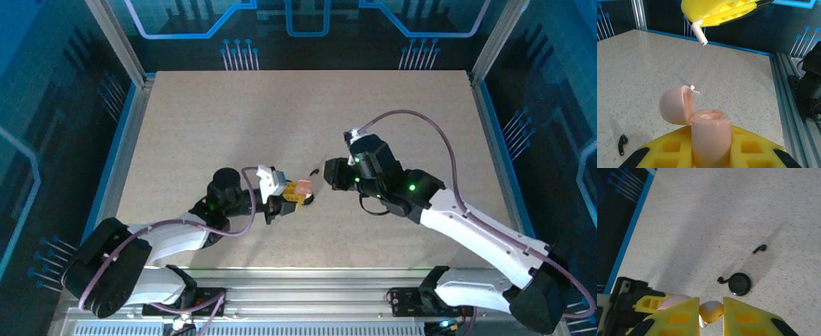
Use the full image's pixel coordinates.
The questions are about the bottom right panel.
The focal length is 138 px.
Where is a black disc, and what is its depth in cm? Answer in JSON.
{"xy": [740, 283], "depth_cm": 28.3}
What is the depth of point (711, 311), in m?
0.083
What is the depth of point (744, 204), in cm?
35.8
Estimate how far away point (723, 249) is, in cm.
35.0
